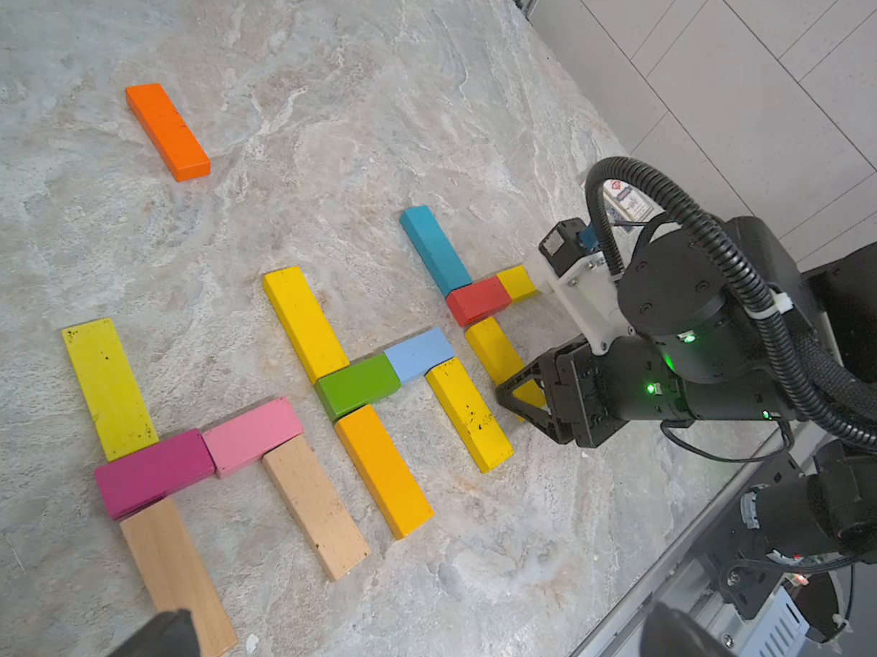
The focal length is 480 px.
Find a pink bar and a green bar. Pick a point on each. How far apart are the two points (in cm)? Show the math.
Pink bar: at (263, 429), depth ≈ 32.3 cm
Green bar: at (358, 384), depth ≈ 36.2 cm
Gap across the image ≈ 6.4 cm
Depth gap = 36.2 - 32.3 = 3.9 cm
Total distance = √(gap across the image² + depth gap²) = √(6.4² + 3.9²) = 7.5 cm
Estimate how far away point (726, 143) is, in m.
0.654
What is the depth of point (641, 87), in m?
0.711
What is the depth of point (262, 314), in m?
0.364
